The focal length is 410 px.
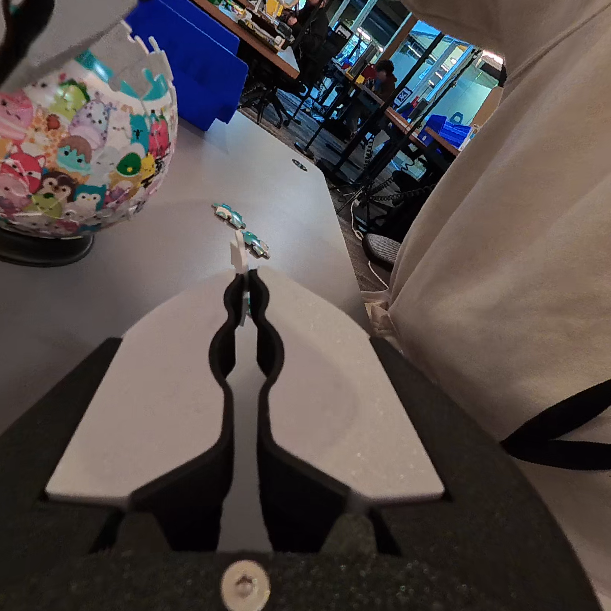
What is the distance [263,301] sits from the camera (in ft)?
0.358

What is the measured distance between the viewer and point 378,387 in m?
0.085

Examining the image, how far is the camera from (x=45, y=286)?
204mm

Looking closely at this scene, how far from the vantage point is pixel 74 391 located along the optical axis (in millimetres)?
75

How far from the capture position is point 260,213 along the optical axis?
47.4 cm

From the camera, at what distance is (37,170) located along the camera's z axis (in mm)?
155

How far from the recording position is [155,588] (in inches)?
1.84

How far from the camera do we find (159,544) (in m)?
0.054
